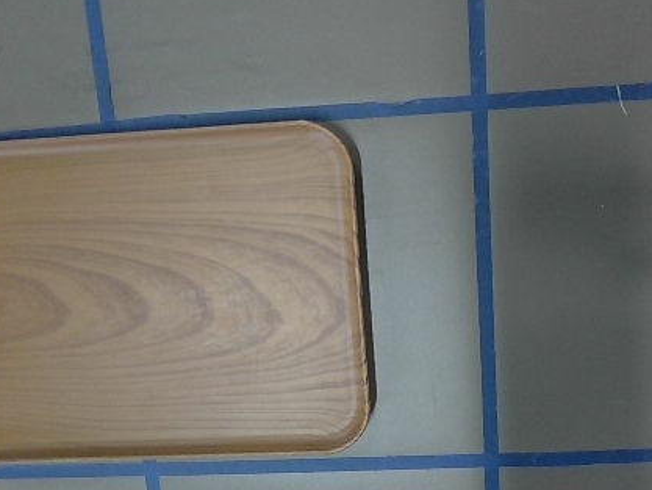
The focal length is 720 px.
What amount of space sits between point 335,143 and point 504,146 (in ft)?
0.355

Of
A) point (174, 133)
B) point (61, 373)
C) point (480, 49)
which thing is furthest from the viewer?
point (61, 373)

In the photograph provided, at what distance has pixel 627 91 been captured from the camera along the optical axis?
438mm

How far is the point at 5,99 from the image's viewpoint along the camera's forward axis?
19.81 inches

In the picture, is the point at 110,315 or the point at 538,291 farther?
the point at 110,315

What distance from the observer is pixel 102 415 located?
0.527 m

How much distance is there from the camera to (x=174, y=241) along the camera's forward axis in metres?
0.498

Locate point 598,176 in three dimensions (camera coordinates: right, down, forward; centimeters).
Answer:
(17.3, -4.4, 44.9)

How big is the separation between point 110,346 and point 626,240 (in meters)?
0.357

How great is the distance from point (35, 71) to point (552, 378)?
39.9 centimetres

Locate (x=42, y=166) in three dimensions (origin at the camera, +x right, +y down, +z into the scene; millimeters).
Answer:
(-189, -52, 505)

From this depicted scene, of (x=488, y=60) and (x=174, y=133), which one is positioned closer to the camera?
(x=488, y=60)

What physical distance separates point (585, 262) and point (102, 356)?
1.105 ft

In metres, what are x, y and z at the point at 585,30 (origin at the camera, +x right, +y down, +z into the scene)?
(0.160, -0.132, 0.437)

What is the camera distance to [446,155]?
462 mm

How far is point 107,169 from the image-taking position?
0.498m

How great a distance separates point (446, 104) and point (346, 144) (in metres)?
0.069

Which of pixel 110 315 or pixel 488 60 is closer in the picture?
pixel 488 60

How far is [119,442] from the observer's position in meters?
0.528

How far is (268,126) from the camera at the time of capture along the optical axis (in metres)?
0.473

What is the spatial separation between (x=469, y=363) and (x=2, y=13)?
0.384 metres

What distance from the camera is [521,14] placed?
44.2 cm

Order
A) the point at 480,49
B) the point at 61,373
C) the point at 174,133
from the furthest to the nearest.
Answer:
the point at 61,373 > the point at 174,133 > the point at 480,49
